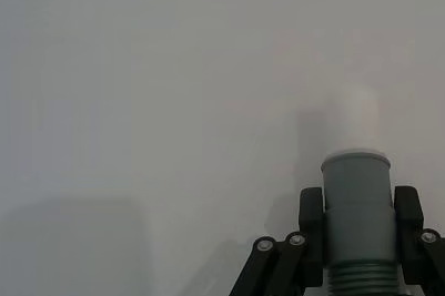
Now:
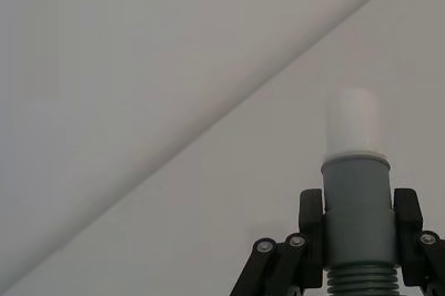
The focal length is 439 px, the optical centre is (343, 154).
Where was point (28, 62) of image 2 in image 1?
out of view
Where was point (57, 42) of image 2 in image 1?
out of view
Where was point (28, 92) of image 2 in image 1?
out of view
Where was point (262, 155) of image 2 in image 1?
out of view
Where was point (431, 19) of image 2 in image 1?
out of view
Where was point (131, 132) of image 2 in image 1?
out of view
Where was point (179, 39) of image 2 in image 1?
out of view
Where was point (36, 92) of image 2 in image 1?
out of view
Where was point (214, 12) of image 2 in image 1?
out of view
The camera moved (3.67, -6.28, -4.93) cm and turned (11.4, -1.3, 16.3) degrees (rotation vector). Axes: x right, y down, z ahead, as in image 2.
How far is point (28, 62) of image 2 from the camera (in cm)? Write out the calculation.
Same point in image 1: out of view, so can't triangulate
Depth ≈ 22.9 cm
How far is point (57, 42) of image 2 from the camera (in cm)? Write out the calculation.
Same point in image 1: out of view, so can't triangulate
Depth ≈ 23.4 cm
